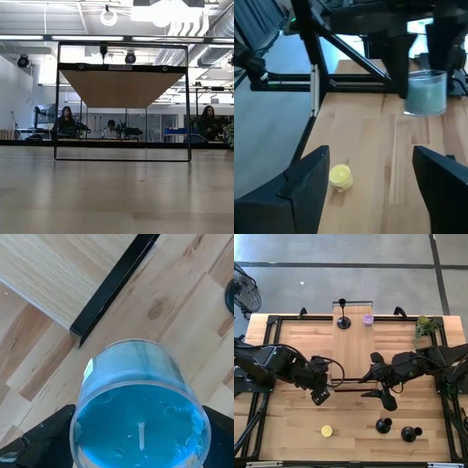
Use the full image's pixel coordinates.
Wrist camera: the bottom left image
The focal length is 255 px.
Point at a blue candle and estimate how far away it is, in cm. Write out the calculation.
Position in the image: (138, 416)
Endpoints: (77, 401), (210, 436)
Size in the image = sqrt((210 - 77)**2 + (436 - 401)**2) = 138 px
Physical size ~ 4.8 cm
Distance from the camera = focal length * physical size / size in the image = 255 * 4.8 / 138 = 8.9 cm
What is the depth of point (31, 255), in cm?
22.0
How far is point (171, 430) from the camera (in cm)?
9.2
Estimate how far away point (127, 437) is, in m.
0.09
